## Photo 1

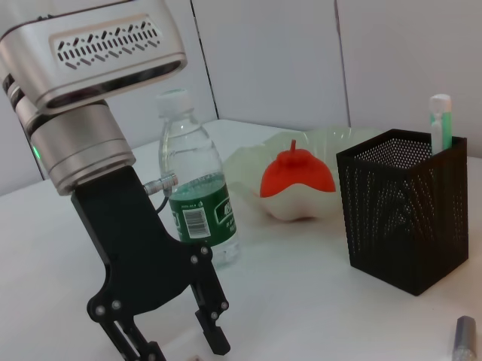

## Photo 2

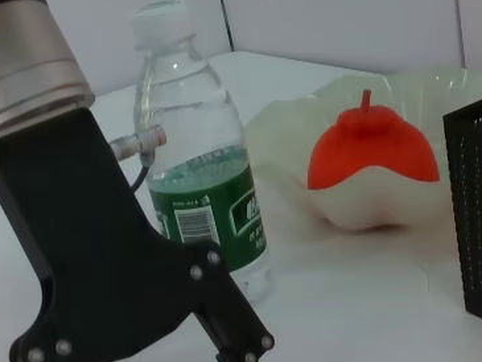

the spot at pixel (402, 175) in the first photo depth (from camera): 0.33 m.
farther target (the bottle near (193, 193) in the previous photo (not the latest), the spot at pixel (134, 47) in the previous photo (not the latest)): The bottle near (193, 193) in the previous photo (not the latest).
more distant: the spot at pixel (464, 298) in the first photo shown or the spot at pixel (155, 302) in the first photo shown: The spot at pixel (464, 298) in the first photo shown.
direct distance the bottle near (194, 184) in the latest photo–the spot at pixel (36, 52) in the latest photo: 0.17 m.
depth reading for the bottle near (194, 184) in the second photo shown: 0.43 m.
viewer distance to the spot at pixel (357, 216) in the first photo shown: 0.38 m.
